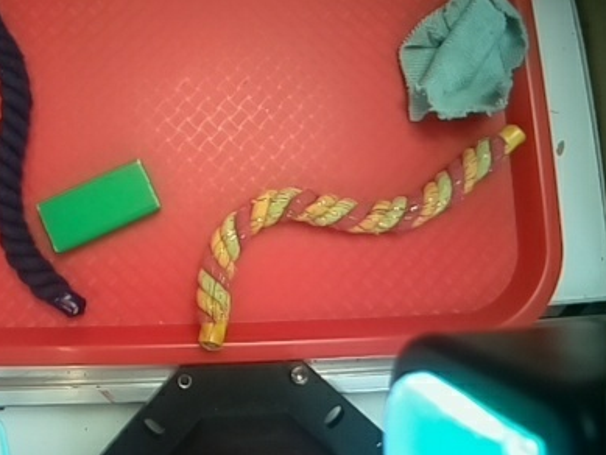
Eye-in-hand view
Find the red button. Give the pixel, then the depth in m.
Not in frame
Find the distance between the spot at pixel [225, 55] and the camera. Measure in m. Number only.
0.285
